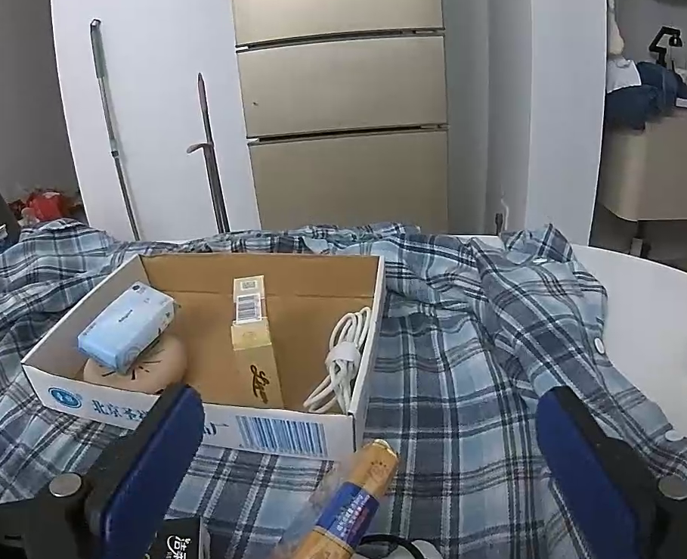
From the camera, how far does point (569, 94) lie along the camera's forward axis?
1.121m

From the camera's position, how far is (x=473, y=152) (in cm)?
167.0

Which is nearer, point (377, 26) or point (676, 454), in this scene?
point (676, 454)

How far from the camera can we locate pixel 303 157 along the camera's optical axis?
1173 mm

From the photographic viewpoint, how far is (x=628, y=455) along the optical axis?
0.074 meters

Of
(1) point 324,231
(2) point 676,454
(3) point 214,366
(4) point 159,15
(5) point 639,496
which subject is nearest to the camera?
(5) point 639,496

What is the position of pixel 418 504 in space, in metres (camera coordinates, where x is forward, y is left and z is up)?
(0.220, -0.038, -0.117)

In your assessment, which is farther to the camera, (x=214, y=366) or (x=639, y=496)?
(x=214, y=366)

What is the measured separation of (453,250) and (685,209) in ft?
4.479

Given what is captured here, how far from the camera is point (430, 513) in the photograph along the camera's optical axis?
0.213 m

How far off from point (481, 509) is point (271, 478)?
0.115 metres

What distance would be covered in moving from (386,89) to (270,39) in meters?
0.318

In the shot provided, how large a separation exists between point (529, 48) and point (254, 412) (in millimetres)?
1236

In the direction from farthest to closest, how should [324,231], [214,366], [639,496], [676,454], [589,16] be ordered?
[589,16], [324,231], [214,366], [676,454], [639,496]

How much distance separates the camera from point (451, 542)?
0.196 metres

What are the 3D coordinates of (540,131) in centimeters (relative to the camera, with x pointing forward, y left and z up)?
(118.4, -55.4, 41.7)

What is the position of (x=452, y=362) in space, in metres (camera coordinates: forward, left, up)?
(0.312, -0.075, -0.058)

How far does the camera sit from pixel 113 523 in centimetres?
6.5

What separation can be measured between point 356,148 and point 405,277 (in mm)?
823

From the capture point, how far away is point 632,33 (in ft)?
4.420

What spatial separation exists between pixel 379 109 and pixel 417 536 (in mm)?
1063

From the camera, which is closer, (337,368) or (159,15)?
(337,368)

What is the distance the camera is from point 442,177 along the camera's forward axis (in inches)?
46.55
